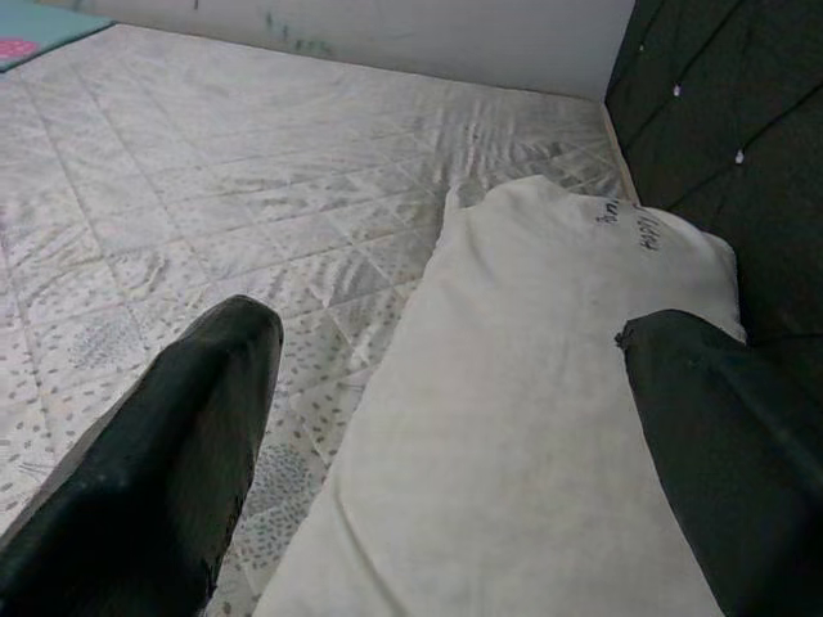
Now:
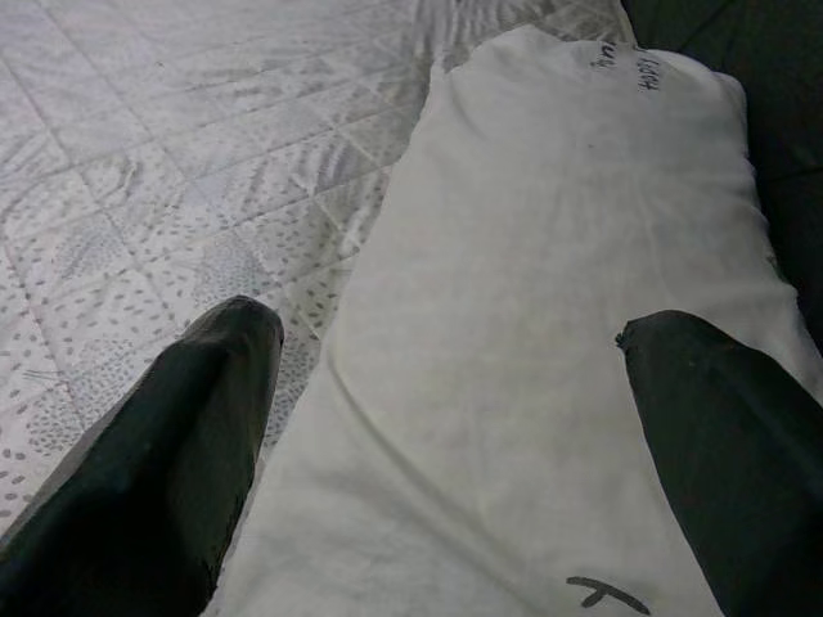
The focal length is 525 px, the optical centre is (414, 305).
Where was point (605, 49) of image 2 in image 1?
[608, 206]
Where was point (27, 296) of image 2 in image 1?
[38, 383]
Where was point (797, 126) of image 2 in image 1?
[783, 295]
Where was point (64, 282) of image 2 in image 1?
[77, 372]
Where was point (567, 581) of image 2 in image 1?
out of view
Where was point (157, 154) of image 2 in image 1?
[184, 253]
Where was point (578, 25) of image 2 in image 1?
[582, 168]
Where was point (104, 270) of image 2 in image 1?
[118, 364]
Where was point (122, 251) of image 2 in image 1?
[138, 346]
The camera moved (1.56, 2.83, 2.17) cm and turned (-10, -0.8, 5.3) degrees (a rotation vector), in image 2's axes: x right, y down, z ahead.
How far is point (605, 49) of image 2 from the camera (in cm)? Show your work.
Match in image 1: (608, 206)
Lens distortion: small
Corrected for the turn = (608, 206) rotated by (10, 0.8, -5.3) degrees = (612, 87)
Shift in y = 87 - 49 = 38 px
Pixels from centre = 87 - 305 = -218 px
Depth = (focal length * move down - pixels from centre * move ahead) / shift = (525 * 2.83 - (-218) * 2.17) / 38 = (1485.75 - (-473.06)) / 38 = 1958.81 / 38 = 51.5 cm
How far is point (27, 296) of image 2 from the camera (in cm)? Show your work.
Match in image 1: (38, 383)
Lens distortion: small
Corrected for the turn = (38, 383) rotated by (10, 0.8, -5.3) degrees = (59, 324)
Shift in x = 59 - 27 = 32 px
Pixels from centre = 59 - 414 = -355 px
Depth = (focal length * move right - pixels from centre * move ahead) / shift = (525 * 1.56 - (-355) * 2.17) / 32 = (819 - (-770.35)) / 32 = 1589.35 / 32 = 49.7 cm
